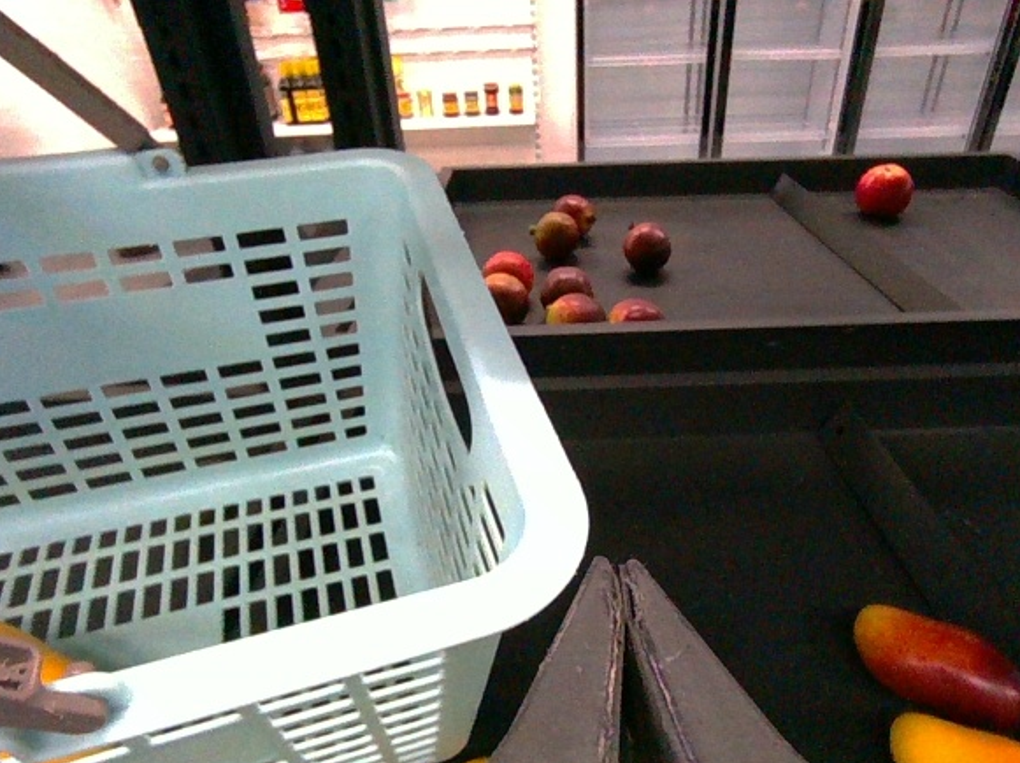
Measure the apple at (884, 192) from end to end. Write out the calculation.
Actual span ≈ 10.2 cm
Edges: (884, 164), (884, 218)
Span in the image = 218 - 164 = 54 px
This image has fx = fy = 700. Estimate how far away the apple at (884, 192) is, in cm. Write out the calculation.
Depth = focal length · actual span / span in the image = 700 · 10.2 / 54 = 132.2 cm
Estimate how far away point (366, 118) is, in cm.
65.6
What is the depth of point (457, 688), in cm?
24.3
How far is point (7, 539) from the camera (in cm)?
41.0
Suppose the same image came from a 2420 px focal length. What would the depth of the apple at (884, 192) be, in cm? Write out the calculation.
Depth = focal length · actual span / span in the image = 2420 · 10.2 / 54 = 457.1 cm
